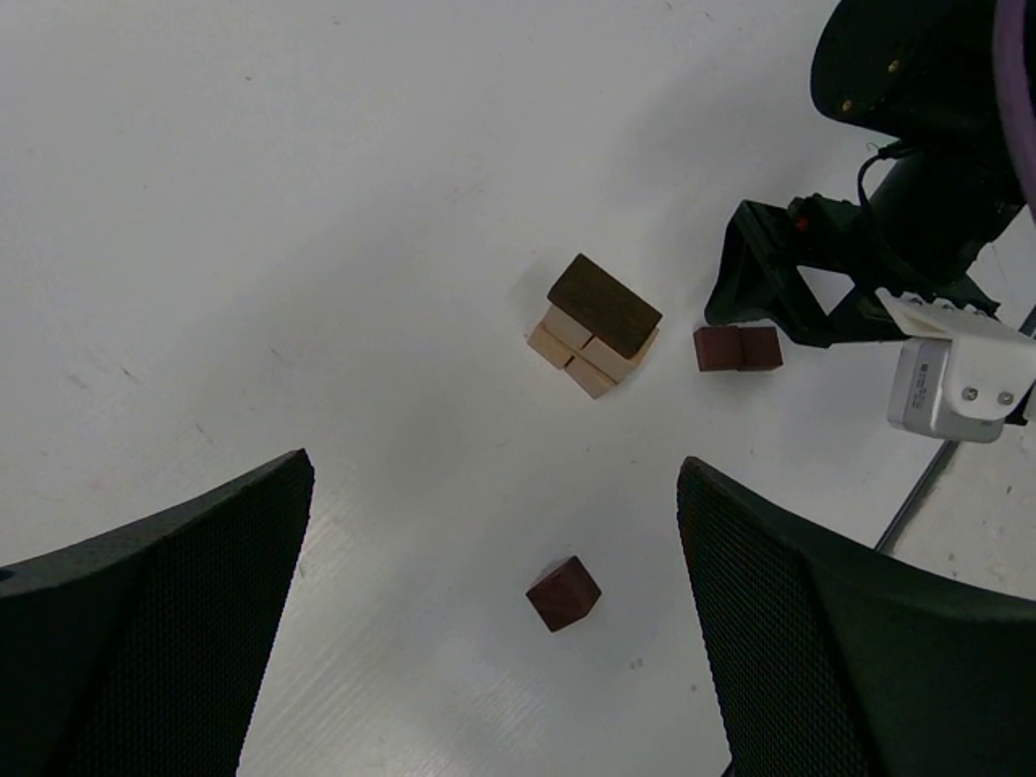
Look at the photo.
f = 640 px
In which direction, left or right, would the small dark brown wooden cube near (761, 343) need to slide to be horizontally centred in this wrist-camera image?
Left.
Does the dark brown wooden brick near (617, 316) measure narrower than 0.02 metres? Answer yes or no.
No.
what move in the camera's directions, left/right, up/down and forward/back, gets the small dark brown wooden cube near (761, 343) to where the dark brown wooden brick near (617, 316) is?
0.119 metres left, 0.008 metres up and 0.096 metres back.
